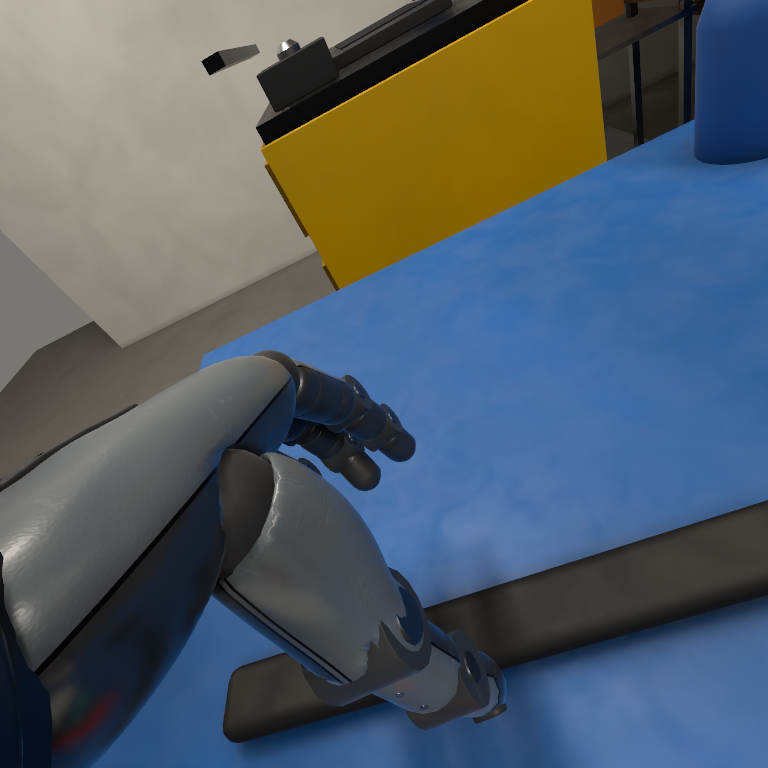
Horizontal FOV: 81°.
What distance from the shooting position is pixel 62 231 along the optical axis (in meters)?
2.699

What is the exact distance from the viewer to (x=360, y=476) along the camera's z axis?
204 mm

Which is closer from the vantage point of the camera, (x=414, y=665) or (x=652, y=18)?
(x=414, y=665)

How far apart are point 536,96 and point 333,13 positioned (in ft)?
6.828

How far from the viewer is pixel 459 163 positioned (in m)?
0.824

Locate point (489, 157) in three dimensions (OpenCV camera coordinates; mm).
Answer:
(195, -420, 825)

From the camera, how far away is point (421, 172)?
825mm

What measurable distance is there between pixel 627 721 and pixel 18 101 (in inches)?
130.16

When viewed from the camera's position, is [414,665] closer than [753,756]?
Yes

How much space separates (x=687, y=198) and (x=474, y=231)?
0.696 feet

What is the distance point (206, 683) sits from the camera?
26.8cm

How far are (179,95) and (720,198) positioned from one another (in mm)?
2778

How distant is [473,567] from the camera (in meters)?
0.251

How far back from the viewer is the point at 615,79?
2.601 m

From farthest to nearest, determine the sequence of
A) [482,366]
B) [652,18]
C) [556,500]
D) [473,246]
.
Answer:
1. [652,18]
2. [473,246]
3. [482,366]
4. [556,500]

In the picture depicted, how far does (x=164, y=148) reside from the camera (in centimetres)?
250.7

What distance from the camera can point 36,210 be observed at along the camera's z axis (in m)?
2.611

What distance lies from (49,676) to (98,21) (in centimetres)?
306.5

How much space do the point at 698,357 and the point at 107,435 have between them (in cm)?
32.7

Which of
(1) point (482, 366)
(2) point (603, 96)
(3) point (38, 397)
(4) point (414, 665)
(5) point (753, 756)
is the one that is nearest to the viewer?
(4) point (414, 665)

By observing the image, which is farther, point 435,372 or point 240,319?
point 240,319

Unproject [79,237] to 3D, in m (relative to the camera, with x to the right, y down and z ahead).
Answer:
(-1.869, -0.899, 2.733)

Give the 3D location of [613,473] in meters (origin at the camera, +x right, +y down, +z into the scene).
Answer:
(0.132, 0.051, 0.255)
